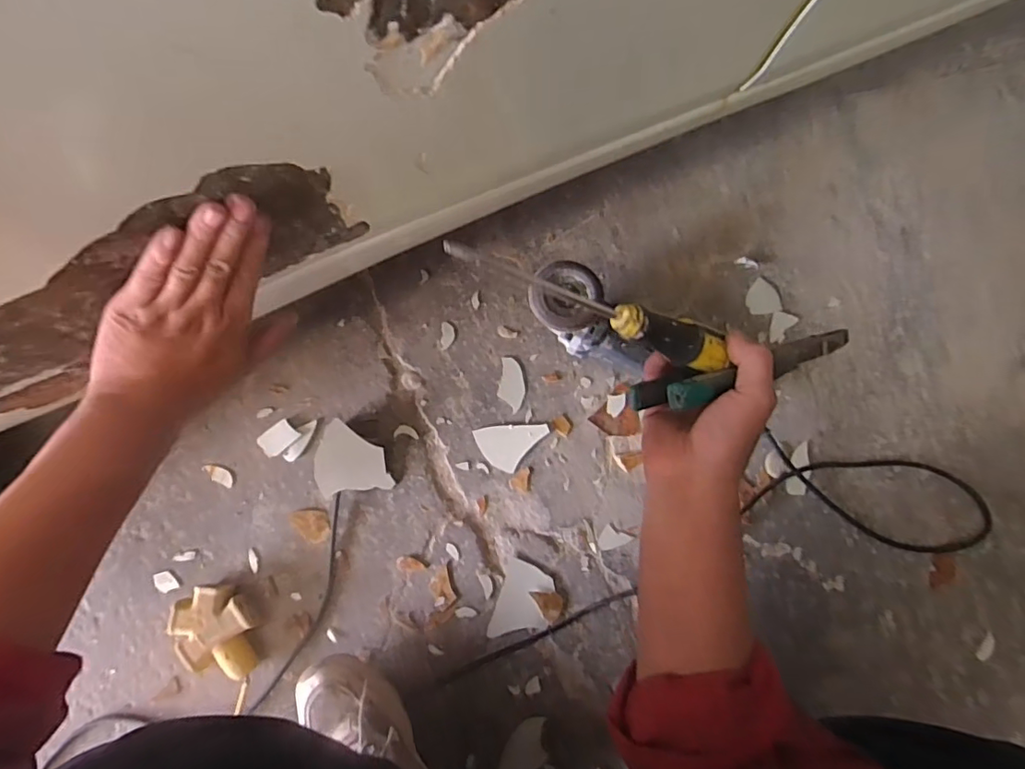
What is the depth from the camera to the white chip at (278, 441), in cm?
72.1
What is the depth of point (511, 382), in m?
0.738
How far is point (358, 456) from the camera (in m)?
0.698
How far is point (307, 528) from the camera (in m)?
0.698
